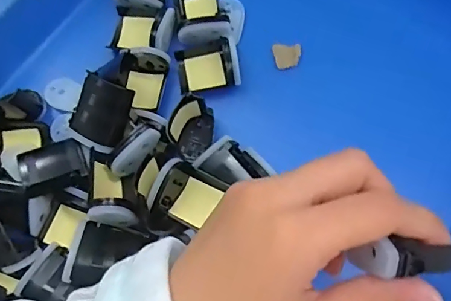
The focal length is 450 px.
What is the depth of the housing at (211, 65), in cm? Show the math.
Edge pixels: (178, 69), (238, 59)
Physical span: about 4.1 cm
Apparent span = sqrt((238 - 178)^2 + (69 - 59)^2) = 61 px
Distance = focal length * physical span / apparent span = 450 * 4.1 / 61 = 30.2 cm
